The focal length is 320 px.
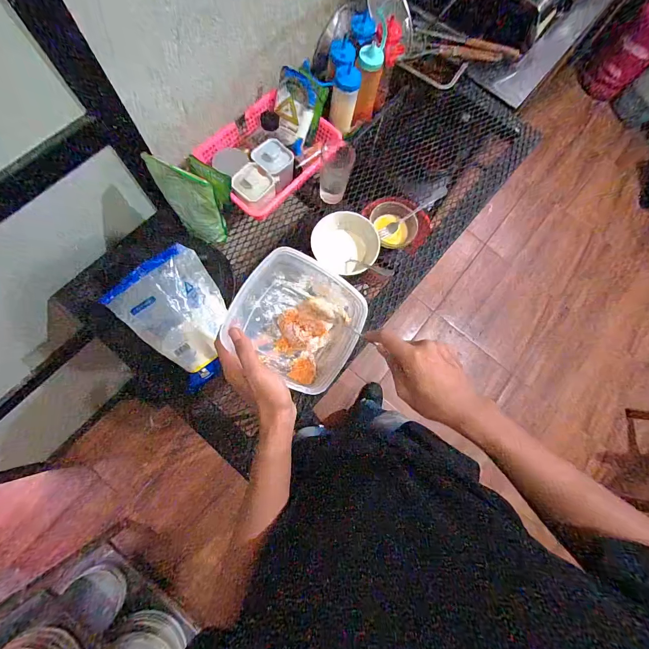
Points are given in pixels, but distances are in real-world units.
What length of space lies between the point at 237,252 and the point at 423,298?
3.473ft

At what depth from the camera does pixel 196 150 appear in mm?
756

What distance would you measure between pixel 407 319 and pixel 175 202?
1.166 meters

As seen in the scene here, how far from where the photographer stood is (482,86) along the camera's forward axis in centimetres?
94.6

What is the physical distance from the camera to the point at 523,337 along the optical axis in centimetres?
170.1

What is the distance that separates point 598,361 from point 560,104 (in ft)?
5.000

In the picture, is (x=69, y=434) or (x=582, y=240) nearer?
(x=69, y=434)

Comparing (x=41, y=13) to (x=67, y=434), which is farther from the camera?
(x=67, y=434)

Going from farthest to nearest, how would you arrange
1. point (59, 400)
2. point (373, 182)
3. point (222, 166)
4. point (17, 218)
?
1. point (59, 400)
2. point (373, 182)
3. point (222, 166)
4. point (17, 218)

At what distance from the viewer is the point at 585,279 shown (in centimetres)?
172.1

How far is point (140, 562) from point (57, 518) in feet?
1.335

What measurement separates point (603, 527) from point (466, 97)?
1081mm

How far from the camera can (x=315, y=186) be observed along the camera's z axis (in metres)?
0.832

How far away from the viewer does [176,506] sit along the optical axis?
4.197 ft

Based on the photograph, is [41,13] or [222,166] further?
[222,166]

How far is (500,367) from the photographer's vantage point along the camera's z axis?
1.565m

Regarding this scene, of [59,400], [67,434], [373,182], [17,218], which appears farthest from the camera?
[67,434]

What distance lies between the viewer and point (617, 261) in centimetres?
176.1

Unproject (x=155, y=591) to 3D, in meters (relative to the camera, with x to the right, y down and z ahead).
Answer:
(-0.581, 0.920, 1.109)

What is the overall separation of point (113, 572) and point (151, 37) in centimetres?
149.5

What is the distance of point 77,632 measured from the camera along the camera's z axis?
0.827 meters

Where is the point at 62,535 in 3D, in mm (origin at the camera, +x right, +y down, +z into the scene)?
(-993, 798, 1218)

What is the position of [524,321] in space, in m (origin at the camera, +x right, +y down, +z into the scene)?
(1.061, -0.017, 1.711)
